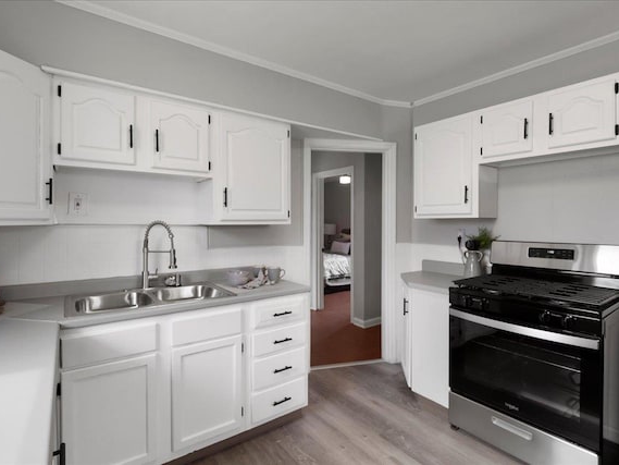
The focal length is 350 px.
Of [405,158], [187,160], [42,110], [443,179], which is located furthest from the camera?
[405,158]

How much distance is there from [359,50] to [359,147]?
0.98 meters

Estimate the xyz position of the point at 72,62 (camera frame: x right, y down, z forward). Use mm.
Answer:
(-1237, -884, 1812)

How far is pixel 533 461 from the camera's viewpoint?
1880 millimetres

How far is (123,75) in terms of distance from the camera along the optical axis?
1.96 meters

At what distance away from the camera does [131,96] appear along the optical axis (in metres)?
1.90

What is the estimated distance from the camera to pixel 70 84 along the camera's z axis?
68.7 inches

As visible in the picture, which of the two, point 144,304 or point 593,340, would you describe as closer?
point 593,340

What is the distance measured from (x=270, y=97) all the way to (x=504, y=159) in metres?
1.65

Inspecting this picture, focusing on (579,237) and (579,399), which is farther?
(579,237)

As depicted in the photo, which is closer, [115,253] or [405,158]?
[115,253]

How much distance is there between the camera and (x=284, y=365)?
2258 millimetres

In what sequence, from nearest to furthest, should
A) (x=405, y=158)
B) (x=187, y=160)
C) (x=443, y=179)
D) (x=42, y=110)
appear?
(x=42, y=110), (x=187, y=160), (x=443, y=179), (x=405, y=158)

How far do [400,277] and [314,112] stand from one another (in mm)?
1574

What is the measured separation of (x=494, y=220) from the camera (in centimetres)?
274

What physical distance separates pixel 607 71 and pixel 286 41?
76.8 inches

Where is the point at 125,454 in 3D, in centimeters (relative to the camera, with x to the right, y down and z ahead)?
(-88, 106, 167)

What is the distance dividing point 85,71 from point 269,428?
2.34 meters

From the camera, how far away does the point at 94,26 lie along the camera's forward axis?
188 centimetres

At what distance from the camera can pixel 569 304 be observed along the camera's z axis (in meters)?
1.74

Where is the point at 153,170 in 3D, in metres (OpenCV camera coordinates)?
(-0.88, -0.35, 1.98)

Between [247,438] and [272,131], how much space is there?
6.56 feet

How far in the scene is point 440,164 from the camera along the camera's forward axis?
2.74 m
